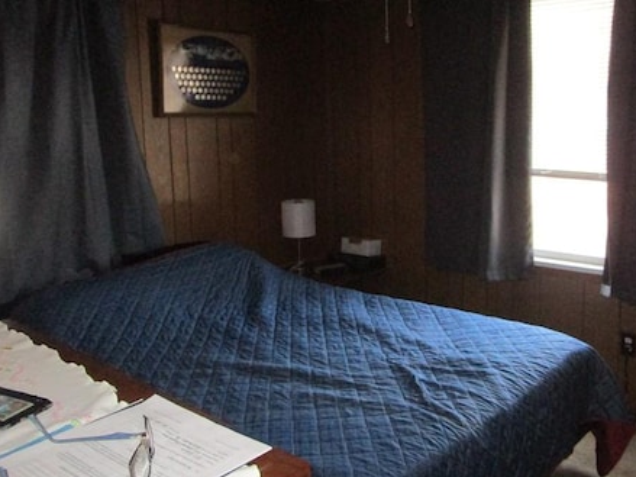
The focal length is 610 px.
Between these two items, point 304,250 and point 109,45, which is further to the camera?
point 304,250

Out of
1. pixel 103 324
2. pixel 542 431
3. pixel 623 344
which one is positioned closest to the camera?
pixel 542 431

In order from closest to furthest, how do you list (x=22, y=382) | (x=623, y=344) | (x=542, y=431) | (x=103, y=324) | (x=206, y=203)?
(x=22, y=382) → (x=542, y=431) → (x=103, y=324) → (x=623, y=344) → (x=206, y=203)

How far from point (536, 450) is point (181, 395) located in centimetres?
113

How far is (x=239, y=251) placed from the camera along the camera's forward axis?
3.16 meters

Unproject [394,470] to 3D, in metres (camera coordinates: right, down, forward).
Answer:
(0.19, 0.56, 1.52)

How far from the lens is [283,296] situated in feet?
9.60

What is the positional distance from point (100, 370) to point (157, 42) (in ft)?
6.74

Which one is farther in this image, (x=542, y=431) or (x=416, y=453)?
(x=542, y=431)

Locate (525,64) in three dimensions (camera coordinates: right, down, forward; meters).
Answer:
(1.05, -0.88, 3.00)

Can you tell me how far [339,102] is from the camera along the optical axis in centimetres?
394

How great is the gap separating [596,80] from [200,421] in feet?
8.36

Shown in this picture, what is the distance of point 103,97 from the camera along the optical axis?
9.71 feet

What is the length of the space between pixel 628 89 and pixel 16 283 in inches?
113

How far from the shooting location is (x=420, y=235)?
370cm

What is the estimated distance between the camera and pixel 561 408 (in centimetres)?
206

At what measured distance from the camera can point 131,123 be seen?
9.80 feet

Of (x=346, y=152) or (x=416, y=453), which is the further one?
(x=346, y=152)

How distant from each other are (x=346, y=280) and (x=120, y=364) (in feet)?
5.64

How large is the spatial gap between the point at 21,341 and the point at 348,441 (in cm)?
100

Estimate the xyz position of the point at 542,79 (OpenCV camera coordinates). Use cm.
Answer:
(117, -83, 309)

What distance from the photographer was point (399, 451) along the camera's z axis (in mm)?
1589

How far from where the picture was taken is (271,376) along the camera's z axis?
82.4 inches
